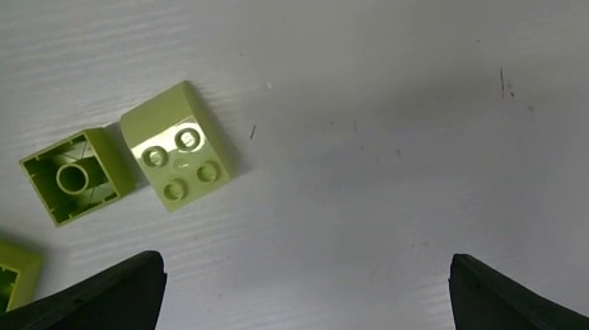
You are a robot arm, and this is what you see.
<question>Would the green lego at pixel (x=79, y=175) need to be nudged right or left to be horizontally centred in the image? Format: JSON</question>
<answer>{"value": "right"}</answer>
<question>Is the 6 cm finger gap too small to fit the green lego at pixel (x=79, y=175)? Format: JSON</question>
<answer>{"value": false}</answer>
<question>Going by the photo, to move the yellow-green lego at pixel (x=173, y=137) to where the green lego at pixel (x=79, y=175) is, would you go right or left? Format: JSON</question>
<answer>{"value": "left"}</answer>
